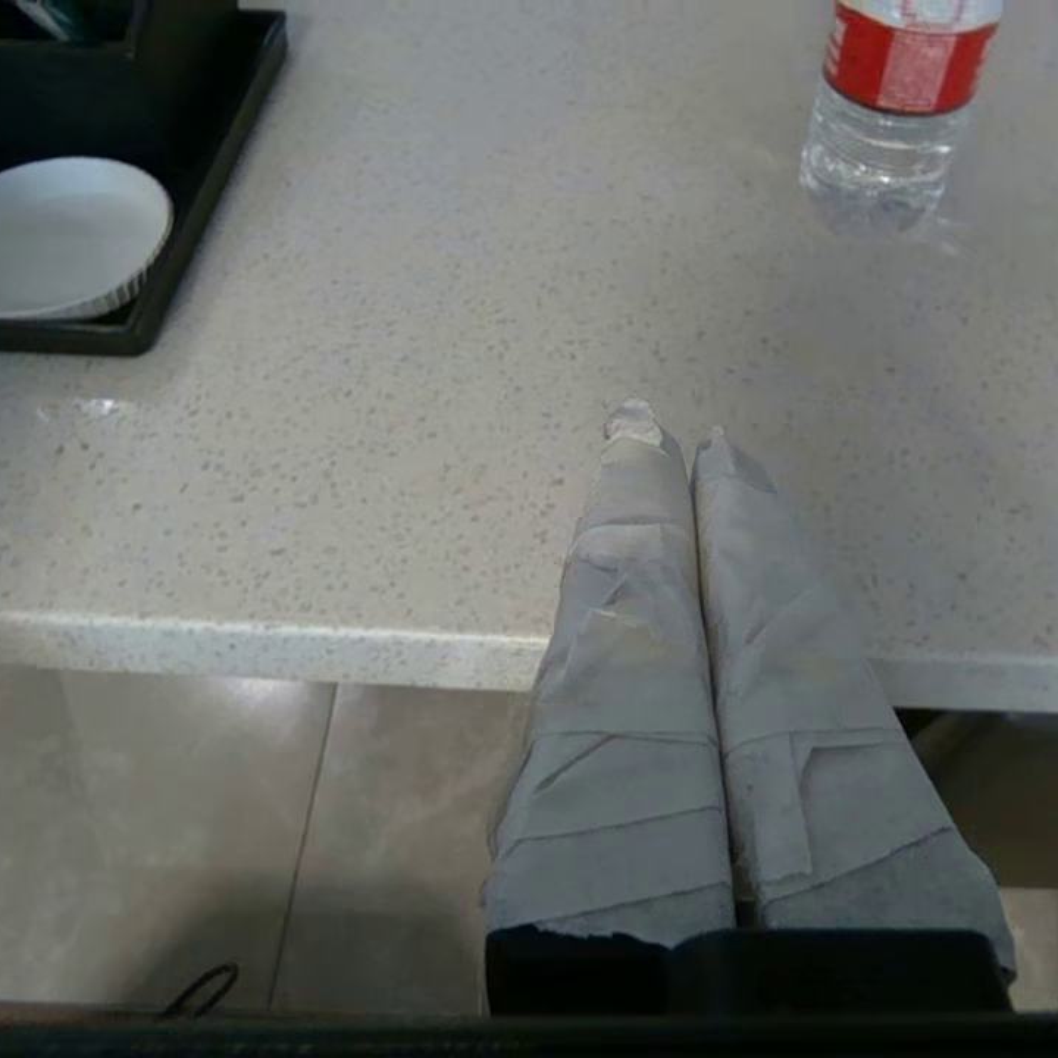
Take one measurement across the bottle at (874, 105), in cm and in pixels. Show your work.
Physical size ≈ 6.7 cm
Endpoints: (817, 92), (966, 126)
Size in pixels = √((966 − 817)² + (126 − 92)²) = 153 px
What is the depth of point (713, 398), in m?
0.37
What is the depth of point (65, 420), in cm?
36.3
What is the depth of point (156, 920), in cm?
104.4
